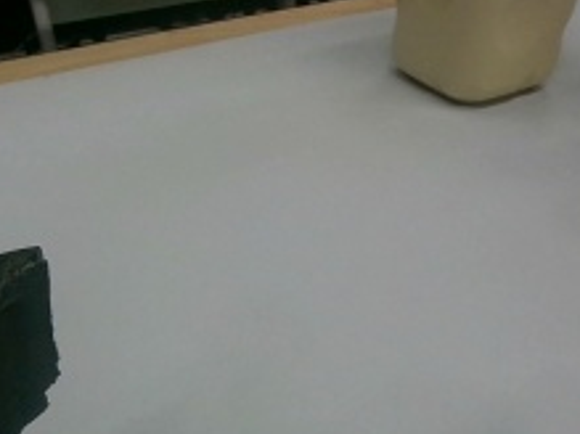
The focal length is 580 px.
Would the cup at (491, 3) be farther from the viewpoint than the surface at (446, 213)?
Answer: Yes.
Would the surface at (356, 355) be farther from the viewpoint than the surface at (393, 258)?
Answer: No.
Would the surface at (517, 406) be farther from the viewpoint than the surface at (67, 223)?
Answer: No.
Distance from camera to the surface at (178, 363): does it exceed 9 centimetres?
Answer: Yes.
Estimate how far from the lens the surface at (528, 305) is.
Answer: About 21.4 centimetres.
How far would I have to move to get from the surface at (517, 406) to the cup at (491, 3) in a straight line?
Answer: About 21.8 centimetres.
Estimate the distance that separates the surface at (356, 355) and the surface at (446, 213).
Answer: About 9.6 centimetres.
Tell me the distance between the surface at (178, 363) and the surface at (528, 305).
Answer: About 13.0 centimetres.
